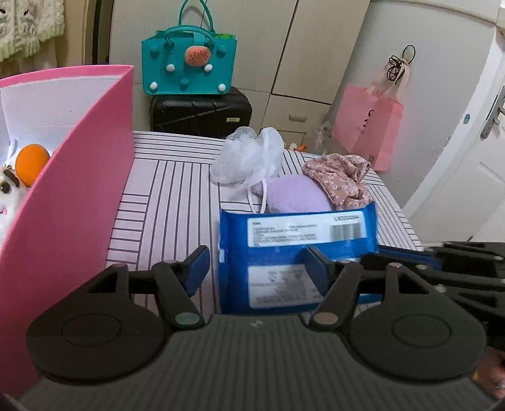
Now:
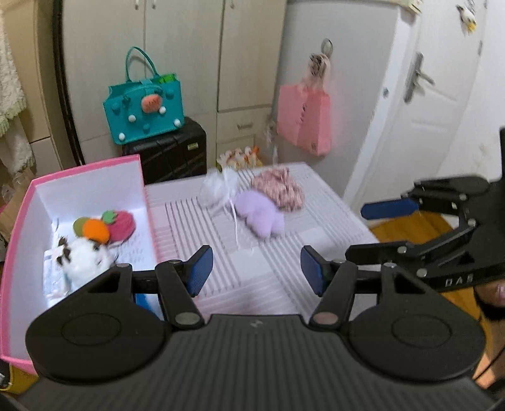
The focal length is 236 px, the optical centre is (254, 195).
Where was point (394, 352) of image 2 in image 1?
on the gripper
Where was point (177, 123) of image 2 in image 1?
[222, 89]
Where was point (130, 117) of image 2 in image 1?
[169, 66]
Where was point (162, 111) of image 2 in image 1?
[207, 68]
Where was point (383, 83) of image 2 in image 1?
[467, 107]
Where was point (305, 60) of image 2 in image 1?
[380, 63]
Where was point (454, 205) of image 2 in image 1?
moved
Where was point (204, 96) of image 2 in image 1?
[261, 72]
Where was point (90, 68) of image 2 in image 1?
[141, 7]
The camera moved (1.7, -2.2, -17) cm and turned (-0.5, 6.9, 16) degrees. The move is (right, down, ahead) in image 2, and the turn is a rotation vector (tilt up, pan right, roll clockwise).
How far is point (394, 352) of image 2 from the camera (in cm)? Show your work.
In image 1: it moves with the camera, so can't triangulate
Depth ≈ 4.0 cm
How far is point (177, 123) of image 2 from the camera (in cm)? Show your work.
In image 1: (222, 89)
Lens distortion: too large to triangulate
Depth ≈ 86.4 cm
